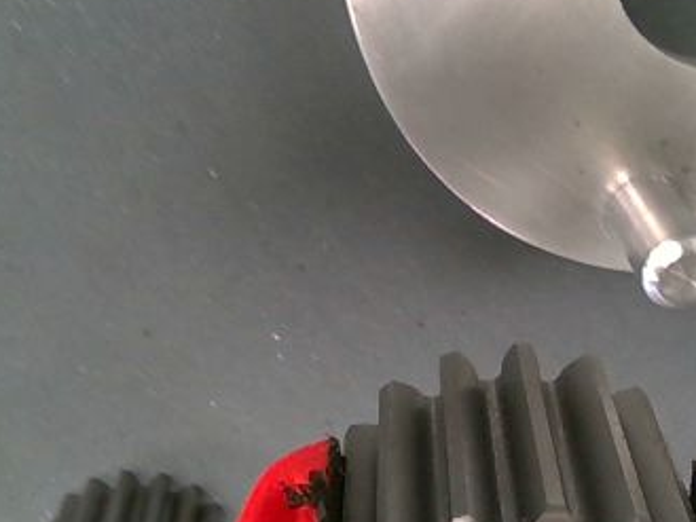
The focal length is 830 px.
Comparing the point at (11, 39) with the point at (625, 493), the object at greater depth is the point at (11, 39).
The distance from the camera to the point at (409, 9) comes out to 5.1 inches.
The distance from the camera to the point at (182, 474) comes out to 7.7 inches.
